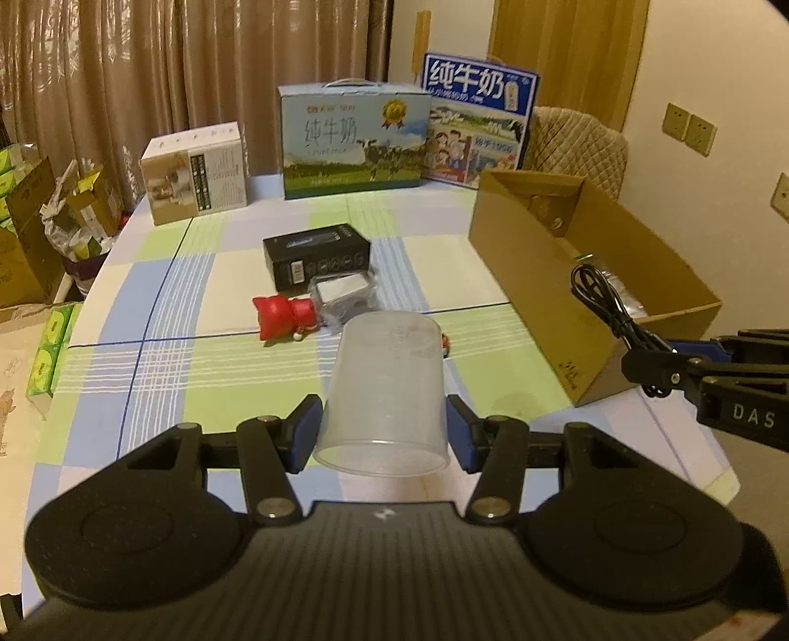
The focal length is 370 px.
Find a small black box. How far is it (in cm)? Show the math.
Location: (297, 257)
Edges: (269, 267), (369, 246)
Size in the image = √((369 − 269)² + (267 − 246)²) = 102 px
Physical size ≈ 13.2 cm
Distance = focal length × physical size / size in the image = 370 × 13.2 / 102 = 47.9 cm
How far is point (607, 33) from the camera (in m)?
0.62
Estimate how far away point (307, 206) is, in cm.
64.5
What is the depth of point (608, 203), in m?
0.51
